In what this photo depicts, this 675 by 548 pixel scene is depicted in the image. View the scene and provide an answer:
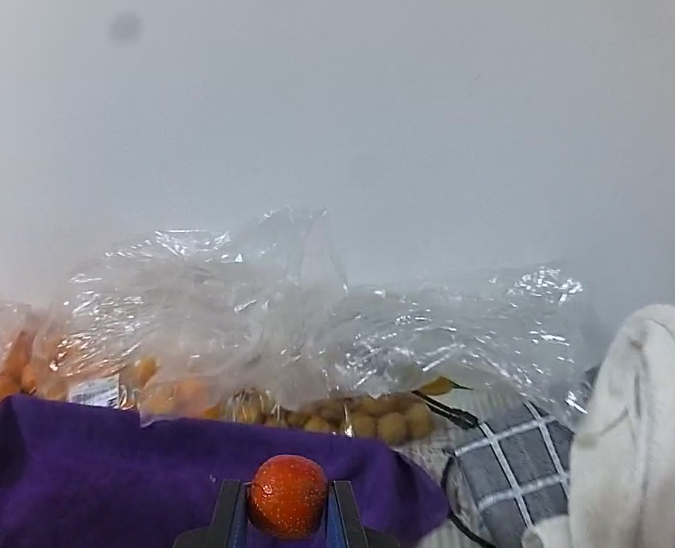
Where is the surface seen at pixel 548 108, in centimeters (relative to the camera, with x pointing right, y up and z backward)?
(16.8, 14.0, -32.3)

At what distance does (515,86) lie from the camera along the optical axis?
12.52 inches

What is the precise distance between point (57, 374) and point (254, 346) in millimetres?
175

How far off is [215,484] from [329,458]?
83 millimetres

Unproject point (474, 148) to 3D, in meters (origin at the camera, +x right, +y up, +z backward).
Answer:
(0.108, 0.102, -0.341)

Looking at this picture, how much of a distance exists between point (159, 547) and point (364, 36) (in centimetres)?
38.2

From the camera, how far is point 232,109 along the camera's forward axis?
1.104ft

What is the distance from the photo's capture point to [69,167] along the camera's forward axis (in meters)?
0.354

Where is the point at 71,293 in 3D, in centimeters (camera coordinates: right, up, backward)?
(-23.8, -0.8, -36.2)

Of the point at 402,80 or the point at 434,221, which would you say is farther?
the point at 434,221

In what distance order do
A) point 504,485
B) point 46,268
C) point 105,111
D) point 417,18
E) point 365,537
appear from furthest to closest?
point 46,268, point 105,111, point 417,18, point 504,485, point 365,537

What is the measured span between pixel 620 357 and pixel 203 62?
36.8 centimetres

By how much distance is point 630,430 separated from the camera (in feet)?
0.806

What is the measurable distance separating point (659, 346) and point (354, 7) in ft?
0.981

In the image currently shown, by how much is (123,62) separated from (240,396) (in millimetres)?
288

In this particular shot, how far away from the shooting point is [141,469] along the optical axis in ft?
0.948

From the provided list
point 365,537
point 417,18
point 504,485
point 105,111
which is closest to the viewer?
point 365,537

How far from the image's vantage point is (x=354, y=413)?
32.5 cm

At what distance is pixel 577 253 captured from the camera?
1.214ft

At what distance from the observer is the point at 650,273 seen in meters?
0.371

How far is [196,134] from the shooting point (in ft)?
1.129

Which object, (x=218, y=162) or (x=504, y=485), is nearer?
(x=504, y=485)

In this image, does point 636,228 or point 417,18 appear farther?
point 636,228
